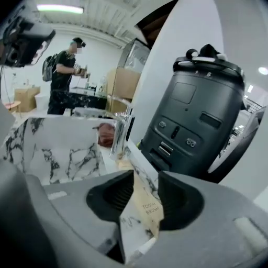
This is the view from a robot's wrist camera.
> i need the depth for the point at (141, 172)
222 mm from the camera.
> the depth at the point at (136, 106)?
705 mm from the camera.
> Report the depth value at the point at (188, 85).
About 364 mm from the camera.
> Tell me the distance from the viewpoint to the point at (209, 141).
I'd say 305 mm.
